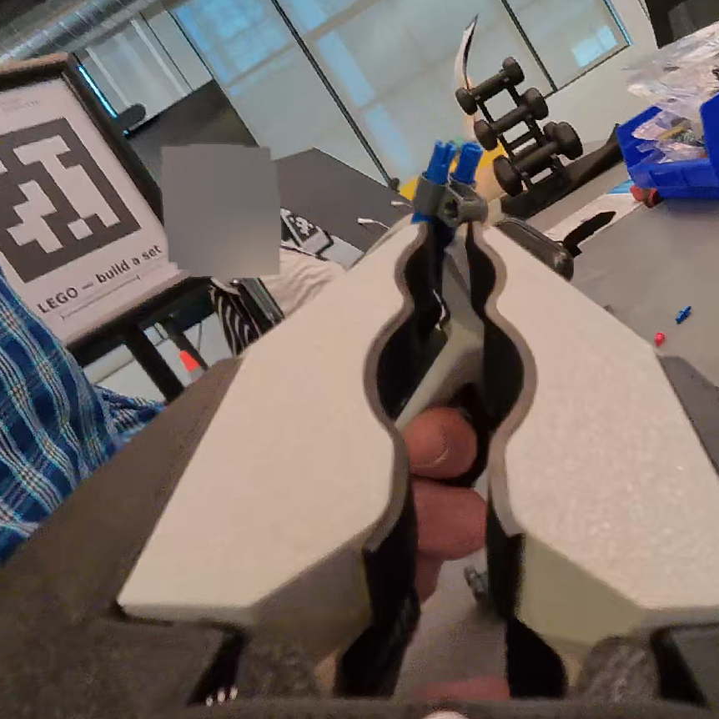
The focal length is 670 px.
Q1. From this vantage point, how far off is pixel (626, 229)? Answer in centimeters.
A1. 74

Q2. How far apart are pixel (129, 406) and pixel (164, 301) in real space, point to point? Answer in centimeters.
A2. 46

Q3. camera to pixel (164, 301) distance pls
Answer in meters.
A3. 0.83

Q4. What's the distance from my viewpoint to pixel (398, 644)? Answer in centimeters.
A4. 22

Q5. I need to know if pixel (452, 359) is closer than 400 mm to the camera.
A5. Yes

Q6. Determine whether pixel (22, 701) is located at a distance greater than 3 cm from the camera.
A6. Yes

